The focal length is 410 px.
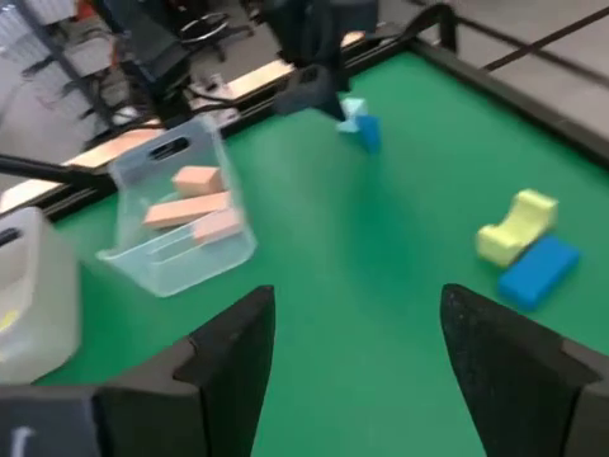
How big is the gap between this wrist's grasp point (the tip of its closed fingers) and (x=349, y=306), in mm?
252

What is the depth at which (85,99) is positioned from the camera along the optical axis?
92.34 inches

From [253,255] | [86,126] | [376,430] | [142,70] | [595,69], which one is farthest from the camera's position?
[86,126]

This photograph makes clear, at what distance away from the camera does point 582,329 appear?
28.0cm

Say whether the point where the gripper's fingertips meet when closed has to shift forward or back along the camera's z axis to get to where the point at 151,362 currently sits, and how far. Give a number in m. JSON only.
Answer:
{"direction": "back", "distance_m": 0.044}

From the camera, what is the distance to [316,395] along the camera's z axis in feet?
1.017

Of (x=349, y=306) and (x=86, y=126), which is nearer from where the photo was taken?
(x=349, y=306)

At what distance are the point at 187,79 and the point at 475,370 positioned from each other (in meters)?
0.580

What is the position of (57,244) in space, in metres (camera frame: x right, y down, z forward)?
(-0.286, 0.018, 0.479)

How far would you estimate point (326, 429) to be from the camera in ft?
0.954

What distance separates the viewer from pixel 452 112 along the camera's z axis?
0.487 meters

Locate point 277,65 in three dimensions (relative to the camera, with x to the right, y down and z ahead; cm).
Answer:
(-4.6, -27.9, 70.2)

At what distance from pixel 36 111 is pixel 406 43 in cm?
369.7

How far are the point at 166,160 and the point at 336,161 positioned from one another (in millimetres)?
216

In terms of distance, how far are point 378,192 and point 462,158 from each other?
9.6 cm

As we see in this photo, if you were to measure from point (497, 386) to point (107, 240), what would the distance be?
1.775 ft

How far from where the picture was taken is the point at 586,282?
0.987 ft

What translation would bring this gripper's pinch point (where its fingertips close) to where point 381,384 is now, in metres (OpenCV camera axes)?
(0.043, 0.096, 0.192)

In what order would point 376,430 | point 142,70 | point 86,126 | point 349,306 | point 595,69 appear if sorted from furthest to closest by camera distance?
point 86,126 > point 595,69 > point 142,70 > point 349,306 > point 376,430

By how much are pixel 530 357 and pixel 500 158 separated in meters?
0.396

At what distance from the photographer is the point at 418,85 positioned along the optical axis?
547 mm

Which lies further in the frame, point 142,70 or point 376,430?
point 142,70

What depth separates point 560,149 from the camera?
0.396 meters

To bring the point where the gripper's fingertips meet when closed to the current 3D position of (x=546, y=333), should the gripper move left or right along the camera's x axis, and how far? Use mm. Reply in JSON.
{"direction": "right", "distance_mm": 31}

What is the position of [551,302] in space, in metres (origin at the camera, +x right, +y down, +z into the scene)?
(0.185, 0.056, 0.300)

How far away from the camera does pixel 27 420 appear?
0.035 meters

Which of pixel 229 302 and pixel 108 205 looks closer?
pixel 229 302
